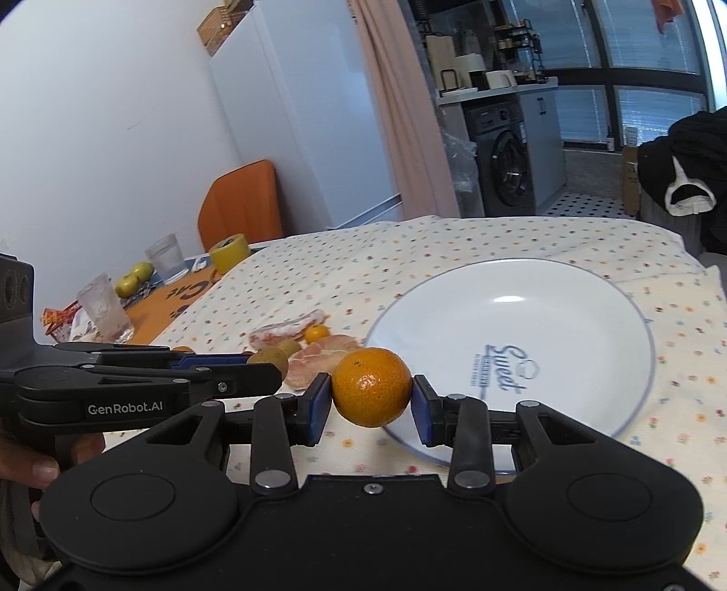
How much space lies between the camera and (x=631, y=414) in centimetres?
13.0

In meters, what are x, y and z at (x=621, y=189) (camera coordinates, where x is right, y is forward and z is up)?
(1.810, 1.892, 0.815)

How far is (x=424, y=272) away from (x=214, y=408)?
1.061 ft

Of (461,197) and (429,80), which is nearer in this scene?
(429,80)

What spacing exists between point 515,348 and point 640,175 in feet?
3.149

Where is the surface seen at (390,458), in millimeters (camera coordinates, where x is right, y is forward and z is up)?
(11, 202, -102)

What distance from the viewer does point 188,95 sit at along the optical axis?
1.083 metres

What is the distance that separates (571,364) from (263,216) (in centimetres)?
109.9

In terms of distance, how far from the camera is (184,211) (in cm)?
122.7

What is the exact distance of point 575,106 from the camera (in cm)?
192.9

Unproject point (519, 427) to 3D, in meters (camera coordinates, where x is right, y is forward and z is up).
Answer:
(0.039, 0.080, -0.034)

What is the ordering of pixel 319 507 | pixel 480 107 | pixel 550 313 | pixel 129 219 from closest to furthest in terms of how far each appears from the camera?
pixel 319 507 → pixel 550 313 → pixel 129 219 → pixel 480 107

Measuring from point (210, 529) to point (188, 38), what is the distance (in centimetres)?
169.5

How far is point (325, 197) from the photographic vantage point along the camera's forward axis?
3.466ft

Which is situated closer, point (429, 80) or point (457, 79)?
point (429, 80)

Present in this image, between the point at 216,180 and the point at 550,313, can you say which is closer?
the point at 550,313

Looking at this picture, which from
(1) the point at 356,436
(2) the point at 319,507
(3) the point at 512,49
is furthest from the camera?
(3) the point at 512,49

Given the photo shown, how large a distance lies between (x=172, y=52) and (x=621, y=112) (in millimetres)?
2760

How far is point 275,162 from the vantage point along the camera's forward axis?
1.122 m

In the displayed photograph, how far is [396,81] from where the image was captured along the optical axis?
3.415 feet

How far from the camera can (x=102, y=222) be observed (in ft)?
3.243

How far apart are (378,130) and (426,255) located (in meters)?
0.901

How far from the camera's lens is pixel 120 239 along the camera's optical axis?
41.70 inches
